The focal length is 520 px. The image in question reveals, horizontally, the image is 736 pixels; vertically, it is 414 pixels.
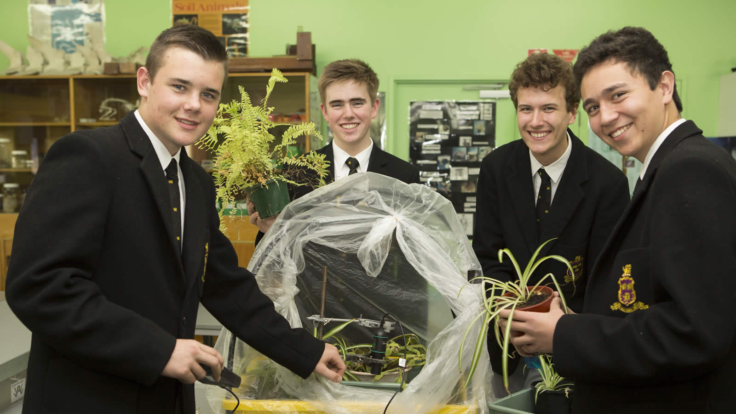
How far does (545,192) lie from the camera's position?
1682mm

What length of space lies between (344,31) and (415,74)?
0.63 meters

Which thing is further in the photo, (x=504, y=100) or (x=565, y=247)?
(x=504, y=100)

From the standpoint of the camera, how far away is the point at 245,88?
3.74 meters

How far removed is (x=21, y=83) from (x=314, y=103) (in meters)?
2.26

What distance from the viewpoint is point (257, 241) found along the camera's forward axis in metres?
1.87

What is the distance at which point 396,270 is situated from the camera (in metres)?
1.46

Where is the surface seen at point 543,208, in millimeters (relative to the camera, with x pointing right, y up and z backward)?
(566, -4, -1669)

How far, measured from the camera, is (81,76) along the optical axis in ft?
12.3

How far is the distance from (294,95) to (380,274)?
97.6 inches

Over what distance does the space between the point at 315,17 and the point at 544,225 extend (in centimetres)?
292

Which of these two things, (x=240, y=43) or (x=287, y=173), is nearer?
(x=287, y=173)

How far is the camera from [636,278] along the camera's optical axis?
0.90 metres

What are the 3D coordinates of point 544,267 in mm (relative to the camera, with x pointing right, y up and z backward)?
(548, -186, -1601)

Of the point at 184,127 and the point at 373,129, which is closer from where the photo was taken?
the point at 184,127

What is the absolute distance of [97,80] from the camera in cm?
385

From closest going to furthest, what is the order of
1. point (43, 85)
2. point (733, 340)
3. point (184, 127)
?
point (733, 340) < point (184, 127) < point (43, 85)

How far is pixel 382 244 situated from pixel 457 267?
0.64 feet

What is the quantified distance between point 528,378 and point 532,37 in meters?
3.16

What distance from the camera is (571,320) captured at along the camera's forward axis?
0.92 metres

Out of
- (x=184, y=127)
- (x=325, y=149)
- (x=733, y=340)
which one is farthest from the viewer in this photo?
(x=325, y=149)

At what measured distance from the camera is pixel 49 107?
3.96 metres

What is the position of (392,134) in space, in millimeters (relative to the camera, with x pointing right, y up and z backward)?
(189, 557, -3967)
